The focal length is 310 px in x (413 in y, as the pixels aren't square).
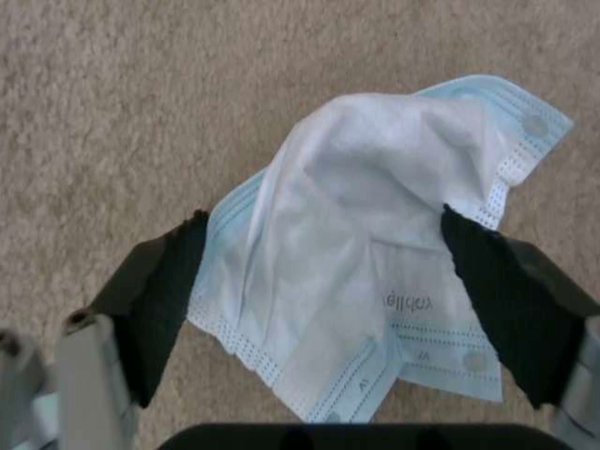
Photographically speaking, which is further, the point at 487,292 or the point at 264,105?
the point at 264,105

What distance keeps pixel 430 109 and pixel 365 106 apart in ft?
0.076

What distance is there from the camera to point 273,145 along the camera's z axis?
0.125 metres

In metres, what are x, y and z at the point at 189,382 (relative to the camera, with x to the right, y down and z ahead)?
(-0.045, 0.048, 0.121)

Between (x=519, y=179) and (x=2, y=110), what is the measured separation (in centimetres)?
21.2

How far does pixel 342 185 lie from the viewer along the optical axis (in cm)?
11.2

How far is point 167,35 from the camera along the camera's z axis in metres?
0.127

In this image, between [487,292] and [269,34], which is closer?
[487,292]

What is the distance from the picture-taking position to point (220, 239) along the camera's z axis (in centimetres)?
12.1

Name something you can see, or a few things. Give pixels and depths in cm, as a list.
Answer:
- crumpled face mask (375, 250): 11.8 cm

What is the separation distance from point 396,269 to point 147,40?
0.409 ft

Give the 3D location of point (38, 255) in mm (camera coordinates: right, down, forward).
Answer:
(-107, 10, 123)

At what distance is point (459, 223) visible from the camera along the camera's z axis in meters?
0.111

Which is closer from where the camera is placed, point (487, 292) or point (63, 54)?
point (487, 292)

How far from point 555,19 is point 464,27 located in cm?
3.8

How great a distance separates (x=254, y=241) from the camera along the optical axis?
0.114m

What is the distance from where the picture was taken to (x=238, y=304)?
11.6 centimetres

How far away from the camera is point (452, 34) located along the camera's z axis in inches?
5.01
